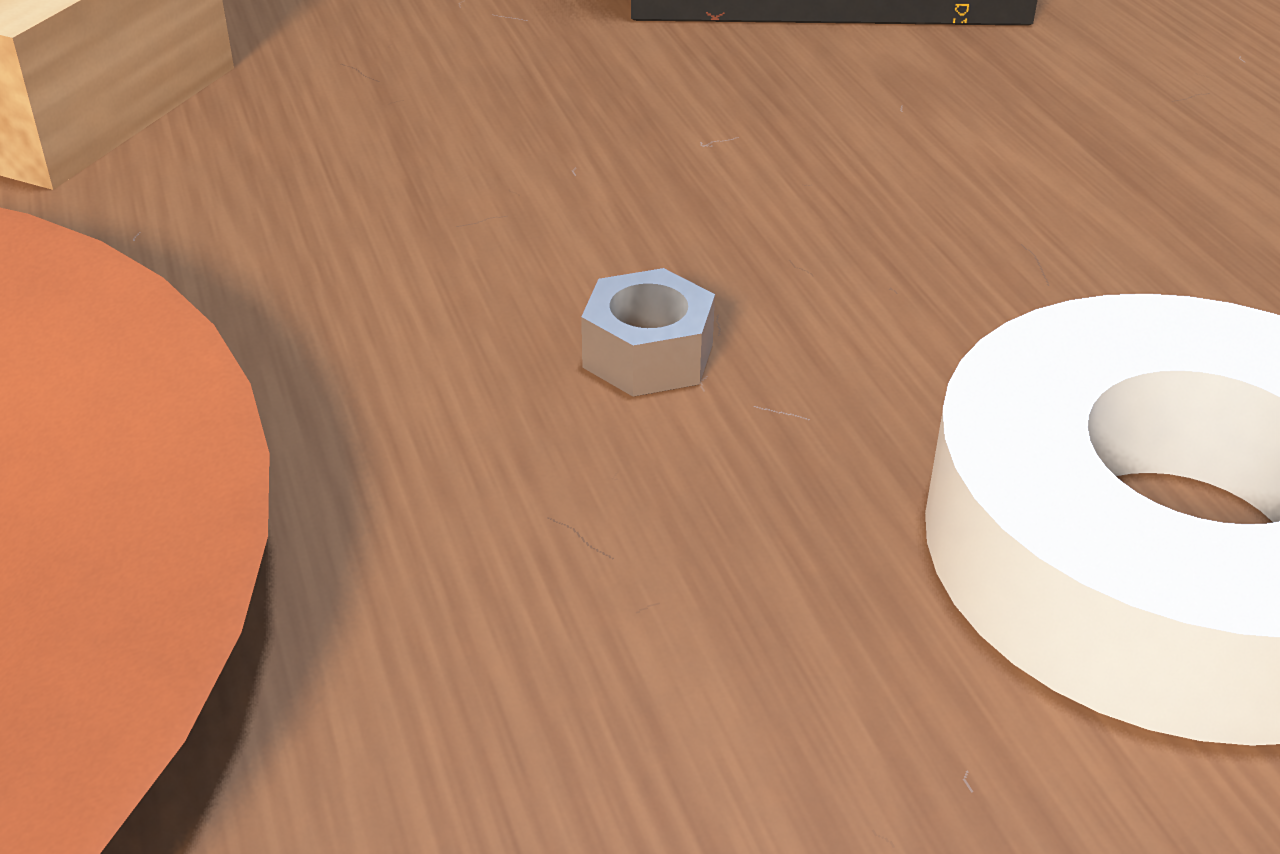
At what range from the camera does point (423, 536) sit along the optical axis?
0.703ft

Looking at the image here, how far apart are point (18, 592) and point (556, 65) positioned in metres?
0.179

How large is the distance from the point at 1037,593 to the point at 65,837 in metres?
0.114

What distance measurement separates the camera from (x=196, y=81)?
12.51 inches

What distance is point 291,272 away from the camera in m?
0.266

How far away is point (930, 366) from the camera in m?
0.246

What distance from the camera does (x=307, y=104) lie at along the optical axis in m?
0.315

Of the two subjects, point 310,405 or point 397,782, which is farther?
point 310,405

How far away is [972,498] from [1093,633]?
2.2cm

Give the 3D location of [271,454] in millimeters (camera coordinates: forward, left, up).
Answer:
(228, 55, -4)

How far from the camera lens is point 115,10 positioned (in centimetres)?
29.0

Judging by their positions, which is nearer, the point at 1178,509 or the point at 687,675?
the point at 687,675

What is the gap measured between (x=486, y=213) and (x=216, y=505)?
10.3cm

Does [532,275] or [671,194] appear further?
[671,194]

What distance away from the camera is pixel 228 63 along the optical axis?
326mm

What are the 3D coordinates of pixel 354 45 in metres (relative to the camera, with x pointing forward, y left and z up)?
(0.338, 0.063, 0.085)

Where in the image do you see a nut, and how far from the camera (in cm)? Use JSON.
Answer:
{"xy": [648, 349], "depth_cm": 23.4}

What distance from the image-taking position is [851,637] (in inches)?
7.87
